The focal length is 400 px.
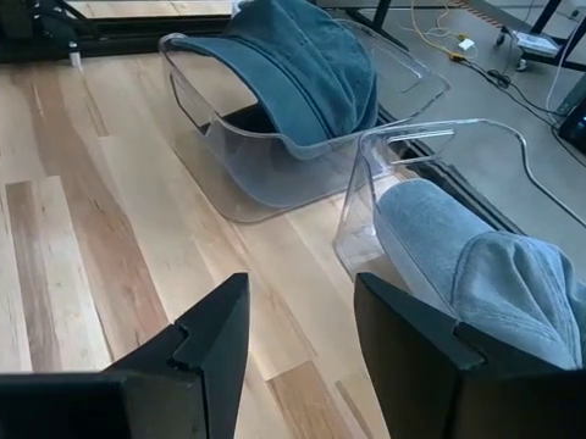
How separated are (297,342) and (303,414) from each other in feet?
0.165

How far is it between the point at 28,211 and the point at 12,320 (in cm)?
10.3

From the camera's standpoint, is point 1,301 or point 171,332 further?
point 1,301

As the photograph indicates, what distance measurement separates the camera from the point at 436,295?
0.841 ft

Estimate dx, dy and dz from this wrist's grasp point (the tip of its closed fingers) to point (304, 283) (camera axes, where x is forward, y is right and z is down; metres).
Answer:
(0.219, 0.005, 0.034)

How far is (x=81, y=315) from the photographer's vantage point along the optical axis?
0.883ft

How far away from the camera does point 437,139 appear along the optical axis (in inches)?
13.97

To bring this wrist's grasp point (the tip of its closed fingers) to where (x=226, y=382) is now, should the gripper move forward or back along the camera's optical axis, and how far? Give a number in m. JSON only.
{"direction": "back", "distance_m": 0.037}

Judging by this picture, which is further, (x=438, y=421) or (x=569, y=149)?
(x=569, y=149)

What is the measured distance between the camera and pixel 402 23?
336.3 centimetres

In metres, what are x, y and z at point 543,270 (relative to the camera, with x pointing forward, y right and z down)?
(0.276, 0.170, 0.034)

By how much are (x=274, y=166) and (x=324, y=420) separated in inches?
7.66

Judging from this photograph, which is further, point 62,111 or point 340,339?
point 62,111

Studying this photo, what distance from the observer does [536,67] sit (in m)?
3.236

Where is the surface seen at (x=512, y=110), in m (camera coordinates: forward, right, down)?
(2.709, 1.456, -0.729)

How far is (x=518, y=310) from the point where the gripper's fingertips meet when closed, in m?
0.197

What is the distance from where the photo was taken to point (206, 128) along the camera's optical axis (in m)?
0.326

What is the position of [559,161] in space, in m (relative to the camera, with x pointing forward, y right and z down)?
(2.364, 1.540, -0.336)

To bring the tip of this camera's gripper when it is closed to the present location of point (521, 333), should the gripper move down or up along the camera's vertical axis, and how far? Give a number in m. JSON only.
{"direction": "down", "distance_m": 0.048}

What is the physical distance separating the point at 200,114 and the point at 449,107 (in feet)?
8.394

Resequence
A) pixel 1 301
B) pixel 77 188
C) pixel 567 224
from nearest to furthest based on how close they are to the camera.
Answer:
pixel 1 301, pixel 77 188, pixel 567 224

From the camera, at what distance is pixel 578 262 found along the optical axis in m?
1.801

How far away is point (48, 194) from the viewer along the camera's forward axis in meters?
0.336

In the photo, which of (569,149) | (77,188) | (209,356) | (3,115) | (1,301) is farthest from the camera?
(569,149)

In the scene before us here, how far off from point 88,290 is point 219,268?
0.099 meters

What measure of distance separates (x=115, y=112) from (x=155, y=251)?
0.206 meters

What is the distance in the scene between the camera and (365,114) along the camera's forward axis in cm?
39.9
